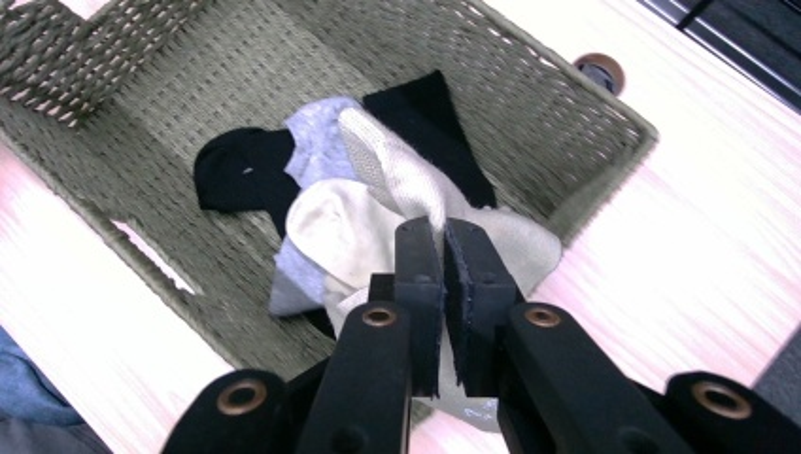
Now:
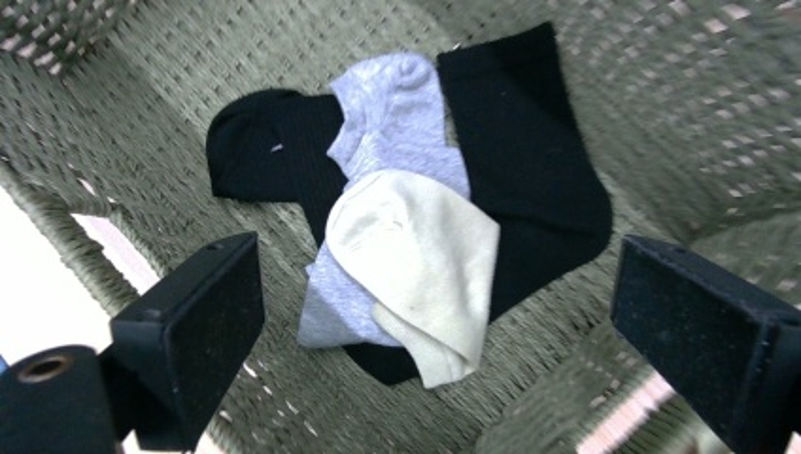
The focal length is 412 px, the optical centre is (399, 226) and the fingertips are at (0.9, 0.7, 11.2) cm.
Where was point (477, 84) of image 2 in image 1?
[392, 115]
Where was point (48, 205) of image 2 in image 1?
[92, 208]
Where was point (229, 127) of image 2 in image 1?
[210, 158]
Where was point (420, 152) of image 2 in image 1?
[353, 166]
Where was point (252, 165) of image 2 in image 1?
[229, 184]
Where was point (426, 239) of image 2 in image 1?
[358, 224]
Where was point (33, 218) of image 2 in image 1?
[83, 216]
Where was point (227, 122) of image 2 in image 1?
[209, 154]
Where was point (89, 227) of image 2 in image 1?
[118, 225]
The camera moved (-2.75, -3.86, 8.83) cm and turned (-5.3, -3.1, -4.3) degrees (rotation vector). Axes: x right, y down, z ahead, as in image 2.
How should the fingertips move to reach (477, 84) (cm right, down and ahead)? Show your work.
Match in image 1: (392, 115)
Lens distortion: small
Without the rotation = (392, 115) rotated by (5.3, 3.1, 4.3) degrees = (424, 73)
Shift in x = 424 - 477 = -53 px
Pixels from centre = 424 - 399 = 25 px
Depth = (focal length * move right - pixels from centre * move ahead) / shift = (412 * (-2.75) - 25 * 8.83) / (-53) = (-1133 - 220.75) / (-53) = -1353.75 / (-53) = 25.5 cm
Right of the camera = (x - centre x) * depth / focal length = (477 - 399) * 25.5 / 412 = 4.8 cm
Down from the camera = (y - centre y) * depth / focal length = (84 - 226) * 25.5 / 412 = -8.8 cm
From the fingertips = (right, down, depth) - fingertips = (4.8, -8.8, 25.5) - (0.9, 0.7, 11.2) = (3.9, -9.5, 14.3) cm
Is that point where the fingertips would close? no
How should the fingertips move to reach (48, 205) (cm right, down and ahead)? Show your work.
Match in image 1: (92, 208)
Lens distortion: small
Without the rotation = (92, 208) rotated by (5.3, 3.1, 4.3) degrees = (126, 149)
Shift in x = 126 - 48 = 78 px
Pixels from centre = 126 - 399 = -273 px
Depth = (focal length * move right - pixels from centre * move ahead) / shift = (412 * (-2.75) - (-273) * 8.83) / 78 = (-1133 - (-2410.59)) / 78 = 1277.59 / 78 = 16.4 cm
Right of the camera ~ -14.2 cm
Down from the camera ~ -0.9 cm
From the fingertips = (right, down, depth) - fingertips = (-14.2, -0.9, 16.4) - (0.9, 0.7, 11.2) = (-15.1, -1.6, 5.2) cm
Is that point where the fingertips would close? no
